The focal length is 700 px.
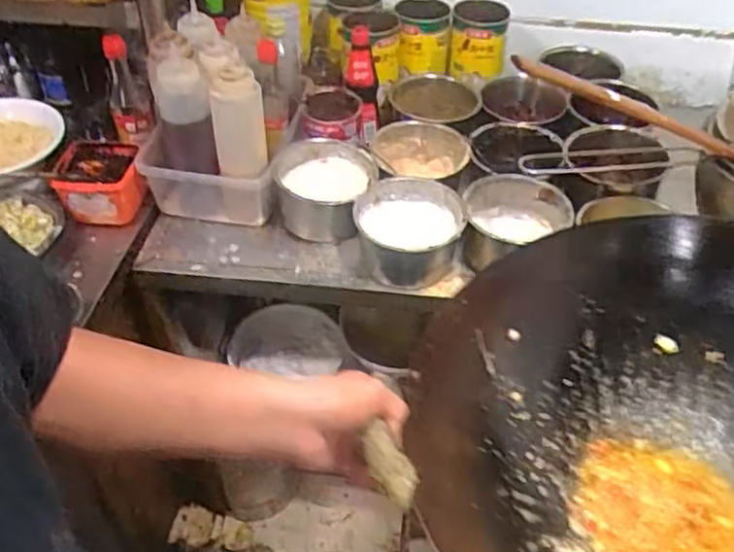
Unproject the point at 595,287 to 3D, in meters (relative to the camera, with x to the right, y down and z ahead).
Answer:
(0.257, 0.013, 0.786)

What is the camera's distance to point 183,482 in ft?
5.416

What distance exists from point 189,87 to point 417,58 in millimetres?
461

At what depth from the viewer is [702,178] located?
966 millimetres

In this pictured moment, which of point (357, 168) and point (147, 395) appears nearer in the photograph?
point (147, 395)

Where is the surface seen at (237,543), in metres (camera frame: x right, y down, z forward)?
(-0.292, 0.602, 1.576)

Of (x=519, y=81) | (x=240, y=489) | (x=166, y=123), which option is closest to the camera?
(x=166, y=123)

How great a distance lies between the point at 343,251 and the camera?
1048mm

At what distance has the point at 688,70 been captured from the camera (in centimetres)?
135.2

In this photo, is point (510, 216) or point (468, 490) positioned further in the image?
point (510, 216)

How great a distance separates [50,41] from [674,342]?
101.5 centimetres

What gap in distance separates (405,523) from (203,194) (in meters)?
0.935

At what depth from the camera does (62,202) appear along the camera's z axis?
1.058m

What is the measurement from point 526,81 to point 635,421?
70.6 cm

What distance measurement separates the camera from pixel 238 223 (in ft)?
3.555

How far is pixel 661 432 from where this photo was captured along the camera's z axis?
745 mm

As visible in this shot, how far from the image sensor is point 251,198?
1.040m

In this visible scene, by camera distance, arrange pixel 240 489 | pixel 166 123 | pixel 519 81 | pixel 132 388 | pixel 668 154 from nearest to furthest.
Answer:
pixel 132 388 → pixel 668 154 → pixel 166 123 → pixel 519 81 → pixel 240 489

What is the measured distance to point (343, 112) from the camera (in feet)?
3.893

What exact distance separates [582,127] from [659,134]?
12.7 centimetres

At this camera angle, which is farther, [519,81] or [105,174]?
[519,81]

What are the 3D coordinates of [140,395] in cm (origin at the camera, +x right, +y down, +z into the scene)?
(-16.6, 8.7, 51.4)

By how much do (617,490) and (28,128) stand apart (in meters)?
1.042
